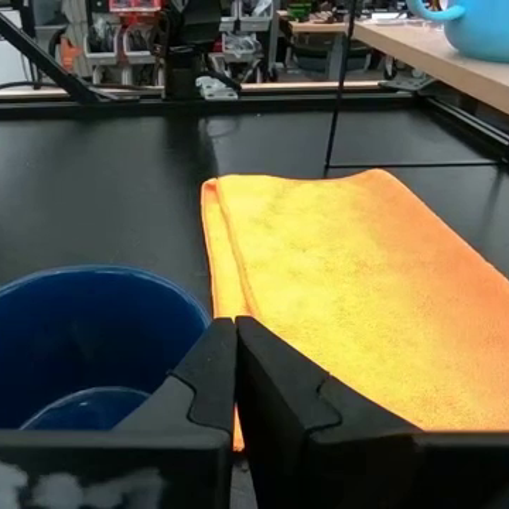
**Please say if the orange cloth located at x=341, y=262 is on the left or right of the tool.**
Right, as far as I can tell.

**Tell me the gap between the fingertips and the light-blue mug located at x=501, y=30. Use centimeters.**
I estimate 27.9 centimeters.

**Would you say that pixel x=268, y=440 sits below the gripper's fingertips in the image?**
Yes.

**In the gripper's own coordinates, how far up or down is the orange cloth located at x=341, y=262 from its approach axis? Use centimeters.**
Move 7.3 centimeters down.

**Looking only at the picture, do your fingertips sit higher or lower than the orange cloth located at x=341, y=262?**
In the picture, the fingertips appear lower than the orange cloth located at x=341, y=262.

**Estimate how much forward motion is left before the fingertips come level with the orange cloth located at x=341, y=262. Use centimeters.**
About 22.9 centimeters along the axis.

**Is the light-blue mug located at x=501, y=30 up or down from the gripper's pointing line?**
Move the gripper up.

